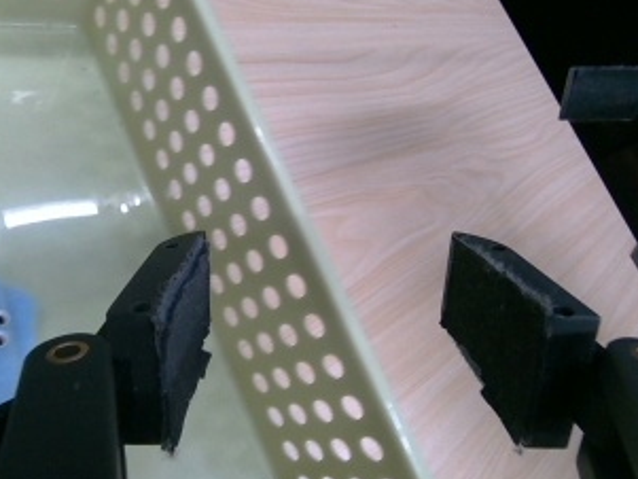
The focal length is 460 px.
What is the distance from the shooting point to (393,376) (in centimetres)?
26.6

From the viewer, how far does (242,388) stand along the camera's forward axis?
0.659 ft

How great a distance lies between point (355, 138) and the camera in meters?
0.319

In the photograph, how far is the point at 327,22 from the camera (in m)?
0.348

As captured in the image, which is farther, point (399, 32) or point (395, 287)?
point (399, 32)

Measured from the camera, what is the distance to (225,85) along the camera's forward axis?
0.526 ft

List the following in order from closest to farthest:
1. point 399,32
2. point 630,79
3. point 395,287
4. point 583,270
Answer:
point 630,79 < point 395,287 < point 399,32 < point 583,270

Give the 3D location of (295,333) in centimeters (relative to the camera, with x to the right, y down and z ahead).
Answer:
(-0.9, 3.4, 16.7)

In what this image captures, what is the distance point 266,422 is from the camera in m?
0.195

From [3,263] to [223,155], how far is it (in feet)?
0.309

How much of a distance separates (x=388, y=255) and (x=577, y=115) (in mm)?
129

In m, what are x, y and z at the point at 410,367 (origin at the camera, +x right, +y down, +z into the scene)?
(0.053, 0.076, 0.277)

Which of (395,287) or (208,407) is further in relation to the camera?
(395,287)

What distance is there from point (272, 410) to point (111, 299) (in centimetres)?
8.1

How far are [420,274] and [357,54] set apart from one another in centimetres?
17.6

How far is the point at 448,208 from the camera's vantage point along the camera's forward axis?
1.168ft

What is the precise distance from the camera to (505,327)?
3.17 inches

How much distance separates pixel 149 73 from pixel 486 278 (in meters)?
0.164

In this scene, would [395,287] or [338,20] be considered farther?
[338,20]

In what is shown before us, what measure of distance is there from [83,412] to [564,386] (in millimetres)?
68

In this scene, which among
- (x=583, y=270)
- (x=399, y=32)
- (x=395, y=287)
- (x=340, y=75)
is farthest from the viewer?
(x=583, y=270)

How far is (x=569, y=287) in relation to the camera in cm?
42.4

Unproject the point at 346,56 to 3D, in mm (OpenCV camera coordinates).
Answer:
(20, -137, 346)
